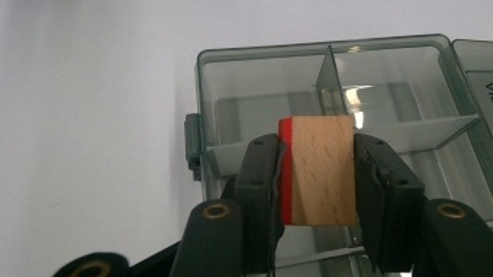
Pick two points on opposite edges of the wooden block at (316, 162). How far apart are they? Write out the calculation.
Actual size ≈ 2.9 cm
Edge pixels: (316, 116), (318, 223)
Size in the image = √((318 - 316)² + (223 - 116)²) = 107 px
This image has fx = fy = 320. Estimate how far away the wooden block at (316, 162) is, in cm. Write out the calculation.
Depth = focal length · actual size / size in the image = 320 · 2.9 / 107 = 8.7 cm
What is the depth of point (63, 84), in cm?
17.9
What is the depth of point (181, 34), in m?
0.201
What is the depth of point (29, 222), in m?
0.150
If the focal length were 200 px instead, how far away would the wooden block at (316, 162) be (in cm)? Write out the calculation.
Depth = focal length · actual size / size in the image = 200 · 2.9 / 107 = 5.4 cm
